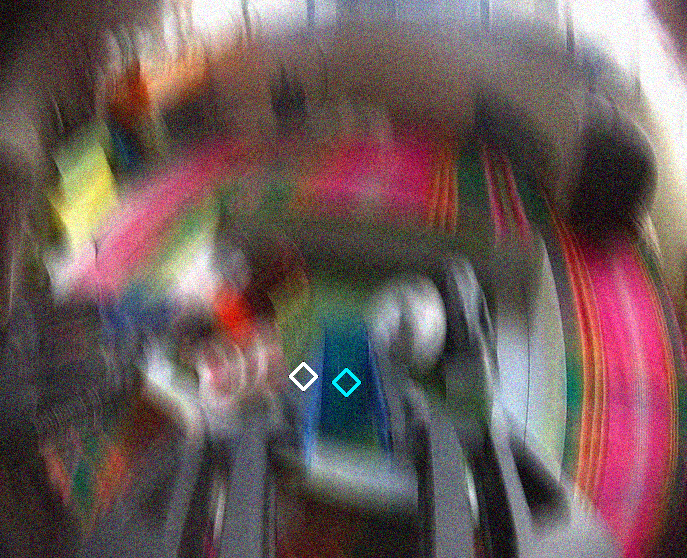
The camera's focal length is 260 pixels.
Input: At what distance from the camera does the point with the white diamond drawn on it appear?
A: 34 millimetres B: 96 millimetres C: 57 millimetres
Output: B
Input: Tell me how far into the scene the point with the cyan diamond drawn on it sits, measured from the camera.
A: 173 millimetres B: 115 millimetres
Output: B
